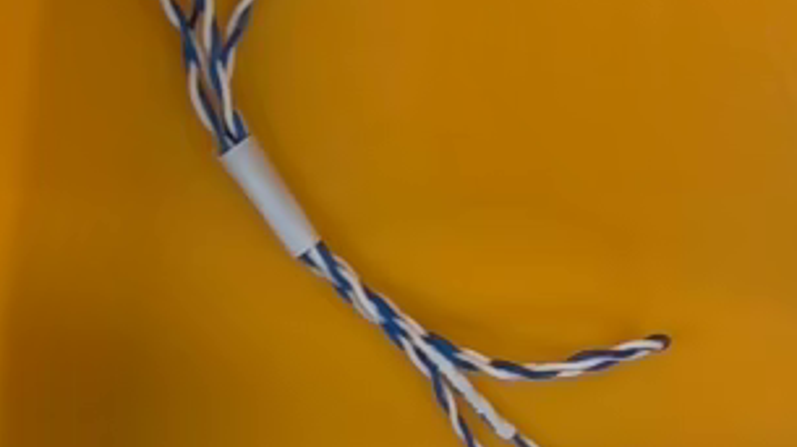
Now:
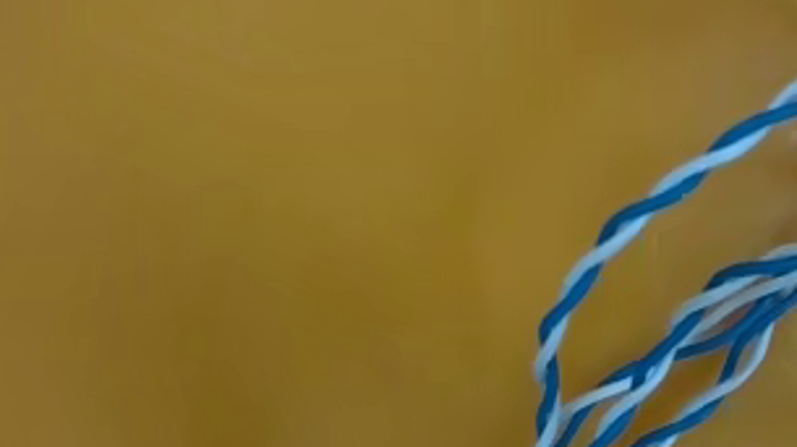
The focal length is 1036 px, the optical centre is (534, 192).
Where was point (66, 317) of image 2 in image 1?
out of view
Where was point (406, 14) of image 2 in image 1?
[520, 305]
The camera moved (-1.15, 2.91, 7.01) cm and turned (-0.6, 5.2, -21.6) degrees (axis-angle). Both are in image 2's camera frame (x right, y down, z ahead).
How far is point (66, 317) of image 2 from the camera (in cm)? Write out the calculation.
Same point in image 1: out of view, so can't triangulate
Estimated depth ≈ 10.6 cm
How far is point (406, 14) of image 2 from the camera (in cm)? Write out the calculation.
Same point in image 1: (520, 305)
Lens distortion: small
With the camera's turn undone = (520, 305) rotated by (0.6, -5.2, 21.6) degrees = (389, 264)
Disparity in y = 264 - 14 = 250 px
Pixels from centre = 264 - 192 = 72 px
Depth = (focal length × move down - pixels from centre × move ahead) / disparity = (1036 × 2.91 - 72 × 7.01) / 250 = (3014.76 - 504.72) / 250 = 2510.04 / 250 = 10.0 cm
